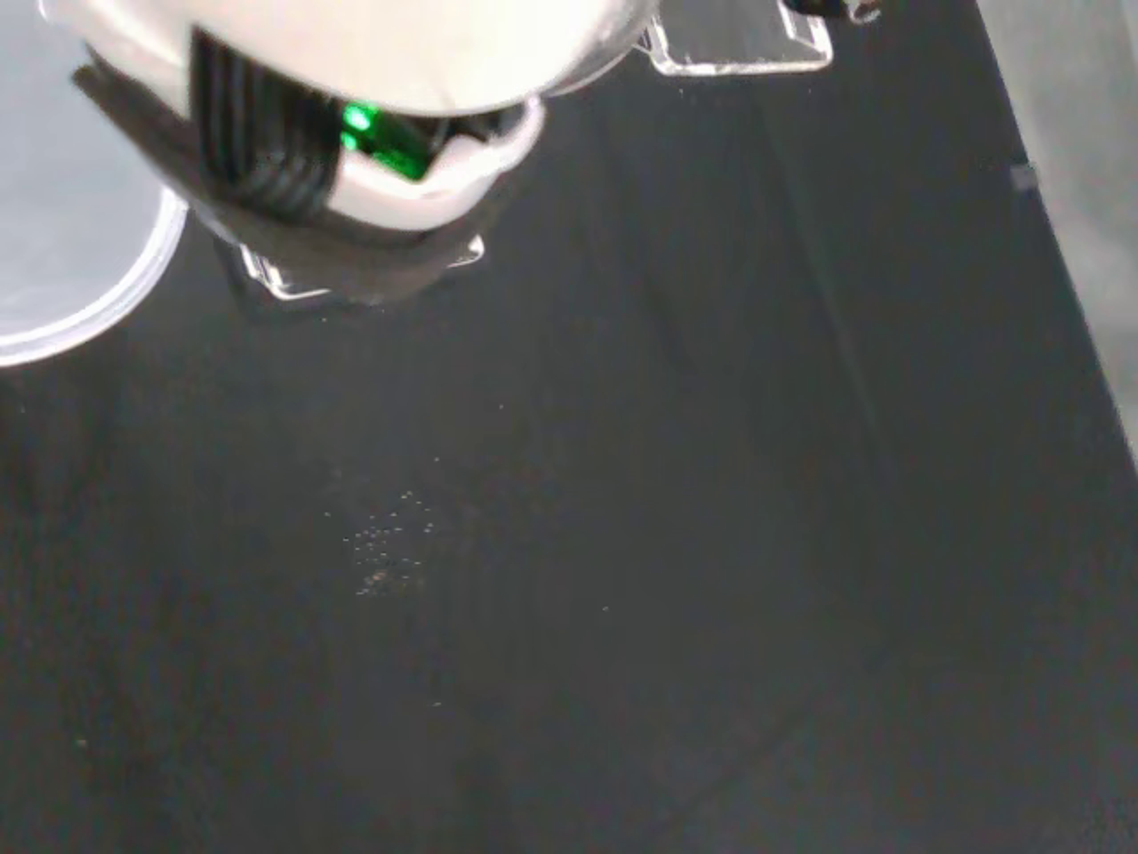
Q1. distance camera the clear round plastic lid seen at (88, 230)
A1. It's 19.0 cm away.

